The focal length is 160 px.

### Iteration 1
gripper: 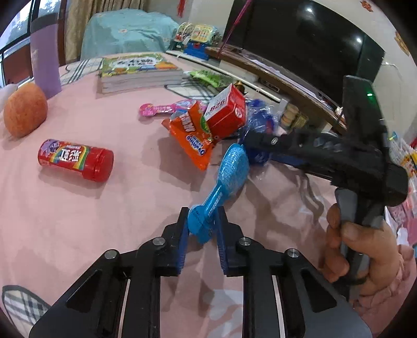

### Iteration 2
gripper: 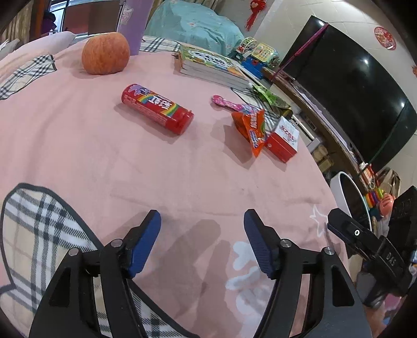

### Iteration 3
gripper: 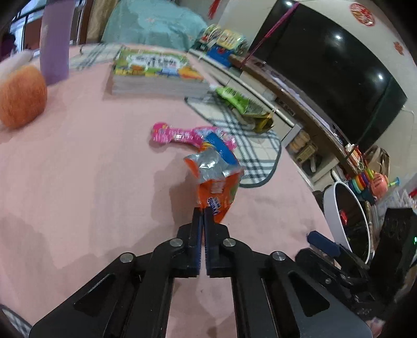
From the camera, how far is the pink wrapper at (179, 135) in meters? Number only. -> 0.179
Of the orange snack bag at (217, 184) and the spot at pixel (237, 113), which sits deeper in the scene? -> spot at pixel (237, 113)
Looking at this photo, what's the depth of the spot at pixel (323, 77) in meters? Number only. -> 0.734
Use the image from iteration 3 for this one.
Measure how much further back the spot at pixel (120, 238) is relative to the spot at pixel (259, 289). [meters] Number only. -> 0.058
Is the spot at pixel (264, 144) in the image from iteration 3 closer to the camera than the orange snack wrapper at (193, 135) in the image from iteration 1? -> Nope
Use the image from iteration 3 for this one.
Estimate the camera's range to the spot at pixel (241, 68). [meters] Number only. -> 0.983
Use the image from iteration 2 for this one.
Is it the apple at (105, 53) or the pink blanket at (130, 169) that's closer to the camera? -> pink blanket
